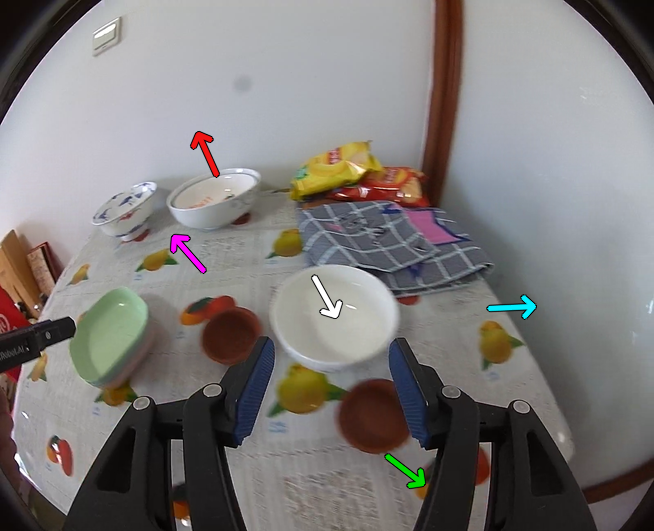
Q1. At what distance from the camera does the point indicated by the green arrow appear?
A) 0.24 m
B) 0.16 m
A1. B) 0.16 m

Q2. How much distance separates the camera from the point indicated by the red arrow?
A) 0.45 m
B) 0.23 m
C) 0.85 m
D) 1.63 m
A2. A) 0.45 m

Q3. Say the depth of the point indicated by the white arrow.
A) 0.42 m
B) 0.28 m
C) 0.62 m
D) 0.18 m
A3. B) 0.28 m

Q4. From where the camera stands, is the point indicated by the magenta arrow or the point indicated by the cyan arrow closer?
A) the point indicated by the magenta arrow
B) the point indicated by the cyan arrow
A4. B) the point indicated by the cyan arrow

